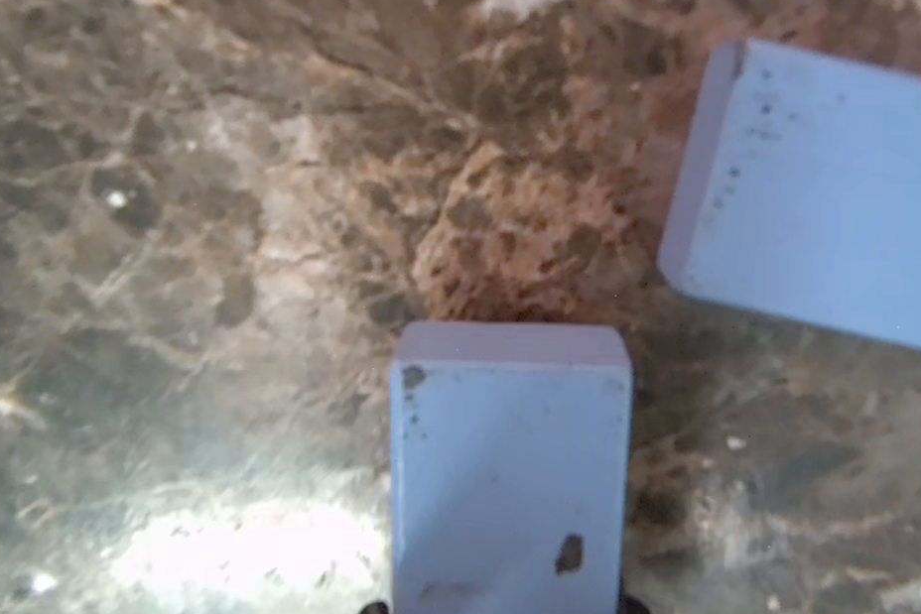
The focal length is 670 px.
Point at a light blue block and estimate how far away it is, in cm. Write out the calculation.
Location: (511, 401)
Edge pixels: (394, 563), (619, 574)
Apparent span = √((619 - 394)² + (574 - 563)²) = 225 px
Real span ≈ 2.7 cm
Depth = focal length × real span / apparent span = 670 × 2.7 / 225 = 8.0 cm
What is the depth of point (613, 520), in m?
0.081
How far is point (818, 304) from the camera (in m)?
0.079
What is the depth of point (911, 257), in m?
0.078
